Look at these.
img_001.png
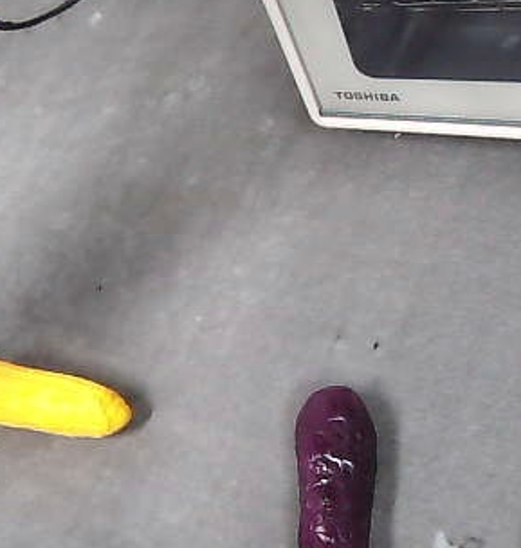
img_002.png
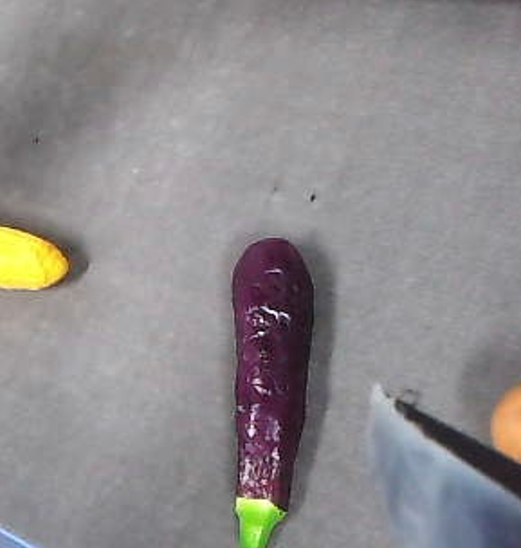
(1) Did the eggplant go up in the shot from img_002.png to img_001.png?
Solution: no
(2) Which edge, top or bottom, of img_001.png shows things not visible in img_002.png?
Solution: top
